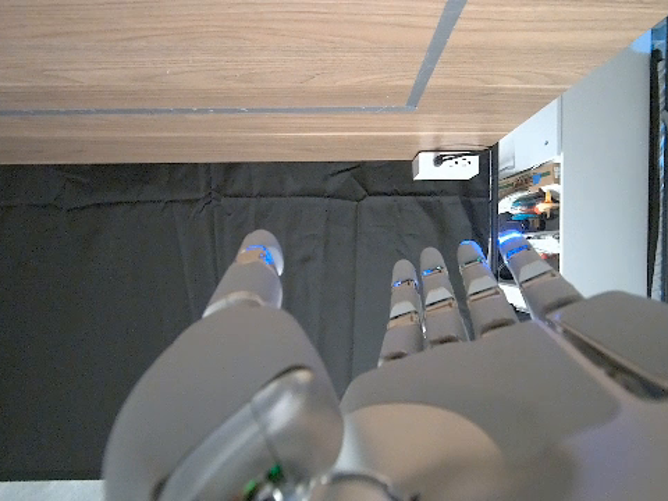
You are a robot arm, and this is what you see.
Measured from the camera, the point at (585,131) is 1.460 meters away.
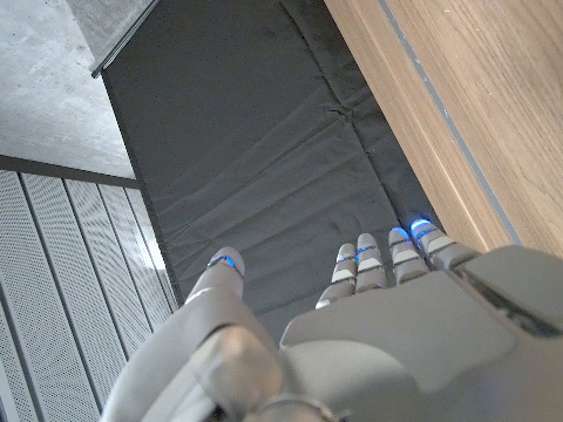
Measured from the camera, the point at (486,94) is 0.232 meters away.
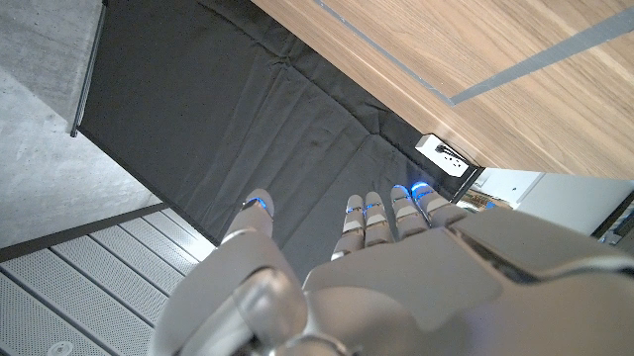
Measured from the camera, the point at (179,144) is 0.950 meters away.
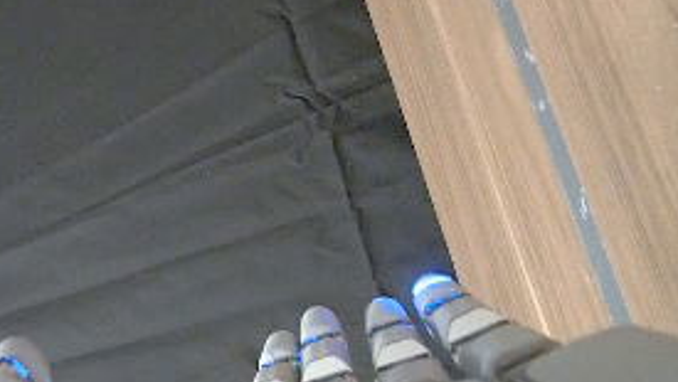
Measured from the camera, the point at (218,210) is 0.695 meters away.
